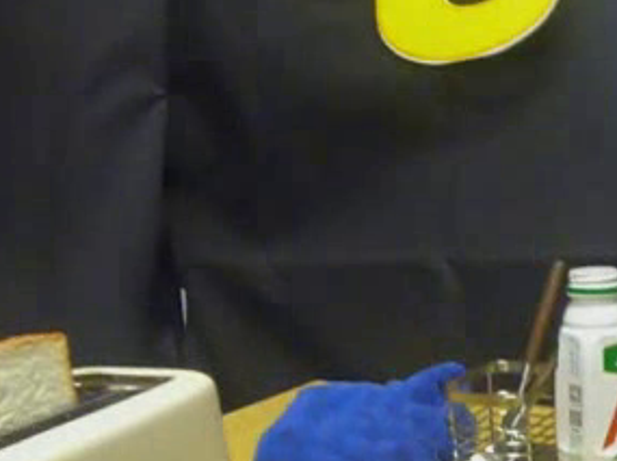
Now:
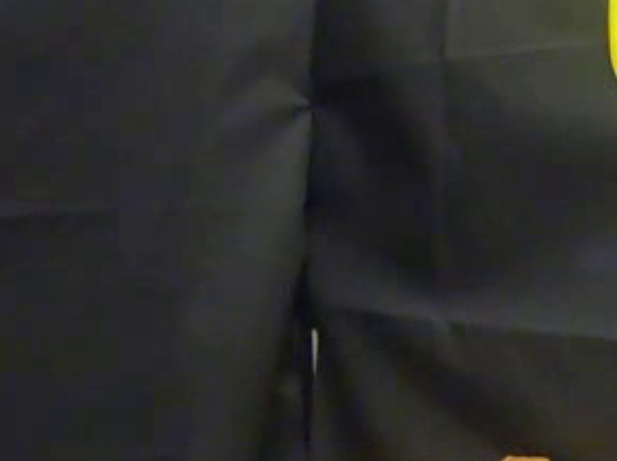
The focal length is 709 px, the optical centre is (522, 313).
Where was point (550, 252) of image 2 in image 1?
[339, 194]
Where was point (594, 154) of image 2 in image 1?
[367, 106]
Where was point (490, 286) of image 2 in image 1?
[297, 229]
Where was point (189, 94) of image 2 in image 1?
[56, 91]
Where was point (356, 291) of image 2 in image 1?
[204, 248]
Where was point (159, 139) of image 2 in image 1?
[32, 130]
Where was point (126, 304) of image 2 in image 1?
[11, 266]
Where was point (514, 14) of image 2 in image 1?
out of view
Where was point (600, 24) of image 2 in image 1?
out of view
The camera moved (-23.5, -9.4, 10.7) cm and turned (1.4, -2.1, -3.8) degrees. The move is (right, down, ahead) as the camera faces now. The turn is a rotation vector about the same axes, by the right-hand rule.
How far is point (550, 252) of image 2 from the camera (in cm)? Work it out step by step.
In image 1: (339, 194)
Lens distortion: too large to triangulate
Estimated depth ≈ 82.7 cm
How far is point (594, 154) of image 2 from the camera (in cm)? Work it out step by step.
In image 1: (367, 106)
Lens distortion: too large to triangulate
Estimated depth ≈ 79.0 cm
